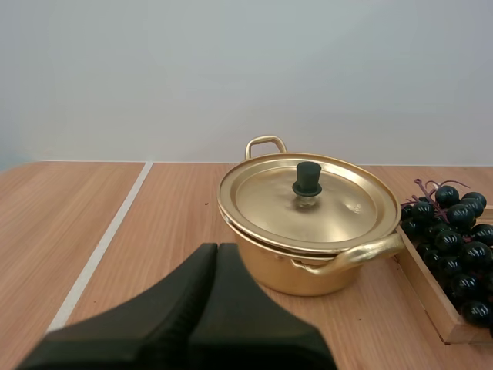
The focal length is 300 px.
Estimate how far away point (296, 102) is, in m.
0.447
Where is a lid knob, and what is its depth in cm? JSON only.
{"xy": [306, 186], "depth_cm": 27.8}
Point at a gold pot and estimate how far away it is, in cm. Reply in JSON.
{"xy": [310, 216], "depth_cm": 25.7}
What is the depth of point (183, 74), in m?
0.423
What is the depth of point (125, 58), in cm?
41.1
